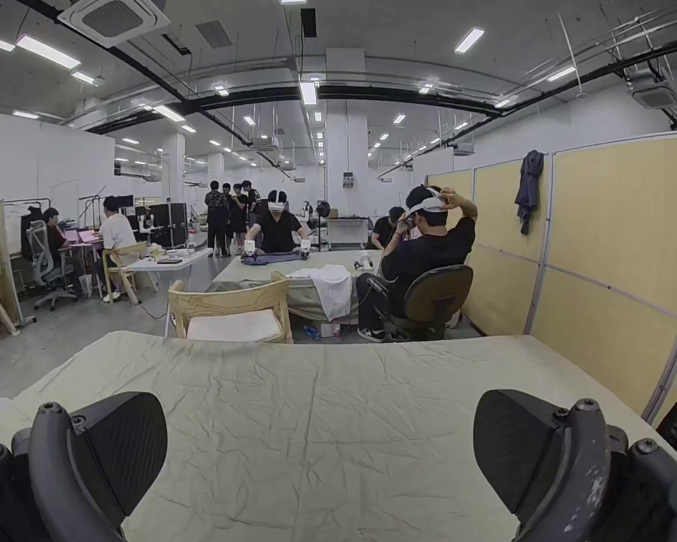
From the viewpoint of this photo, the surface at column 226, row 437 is 0.56 meters away.
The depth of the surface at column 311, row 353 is 0.99 meters.
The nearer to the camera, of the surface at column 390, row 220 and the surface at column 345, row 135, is the surface at column 390, row 220.
